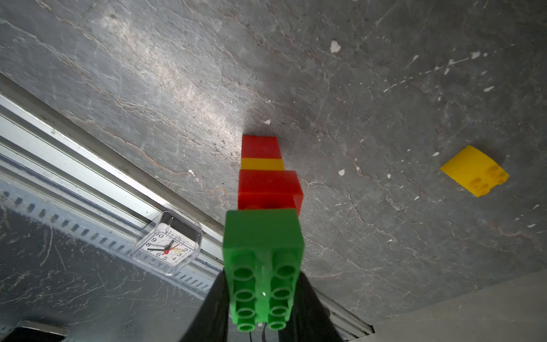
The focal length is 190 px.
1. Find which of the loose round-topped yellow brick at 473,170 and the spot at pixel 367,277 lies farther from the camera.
the spot at pixel 367,277
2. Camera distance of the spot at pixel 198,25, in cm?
12.9 centimeters
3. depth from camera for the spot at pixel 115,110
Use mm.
156 millimeters
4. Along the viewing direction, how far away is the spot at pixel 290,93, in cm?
15.7 centimeters
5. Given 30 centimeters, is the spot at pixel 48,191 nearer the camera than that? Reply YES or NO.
YES
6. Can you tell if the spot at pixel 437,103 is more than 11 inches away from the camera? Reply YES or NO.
NO
